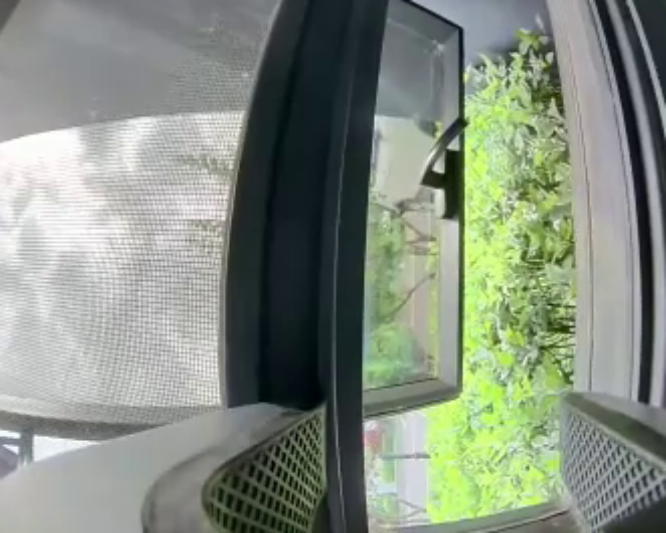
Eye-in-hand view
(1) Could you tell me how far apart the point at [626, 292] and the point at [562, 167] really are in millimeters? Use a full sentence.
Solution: The vector from the point at [626, 292] to the point at [562, 167] has a length of 310 mm.
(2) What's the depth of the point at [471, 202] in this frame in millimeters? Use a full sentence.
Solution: The estimated depth of the point at [471, 202] from the camera is 551 mm.
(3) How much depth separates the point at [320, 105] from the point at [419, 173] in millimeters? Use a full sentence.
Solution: From the viewpoint, the point at [419, 173] is farther than the point at [320, 105] by approximately 336 mm.
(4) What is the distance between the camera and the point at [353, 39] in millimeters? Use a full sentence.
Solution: By my estimate, the point at [353, 39] is 126 mm from the camera.
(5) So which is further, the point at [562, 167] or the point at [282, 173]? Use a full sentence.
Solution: In terms of distance to the camera, between the point at [562, 167] and the point at [282, 173] the larger belongs to the point at [562, 167].
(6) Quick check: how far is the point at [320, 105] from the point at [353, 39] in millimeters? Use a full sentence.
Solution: A straight line from the point at [320, 105] to the point at [353, 39] would be 40 mm long.
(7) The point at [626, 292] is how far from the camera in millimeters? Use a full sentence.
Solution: The point at [626, 292] has a depth from the camera of 105 mm.
